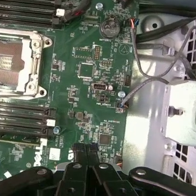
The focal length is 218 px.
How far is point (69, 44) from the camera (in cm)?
24.3
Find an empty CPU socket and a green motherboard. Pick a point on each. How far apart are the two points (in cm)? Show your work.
Empty CPU socket: at (2, 62), depth ≈ 24.1 cm
Green motherboard: at (84, 67), depth ≈ 24.3 cm
Offset in the image plane ≈ 9.1 cm
Depth offset = 24.3 - 24.1 = 0.2 cm
Distance = √(offset in the image plane² + depth offset²) = √(9.1² + 0.2²) = 9.1 cm
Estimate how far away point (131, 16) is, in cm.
24.5
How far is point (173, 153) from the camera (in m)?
0.256
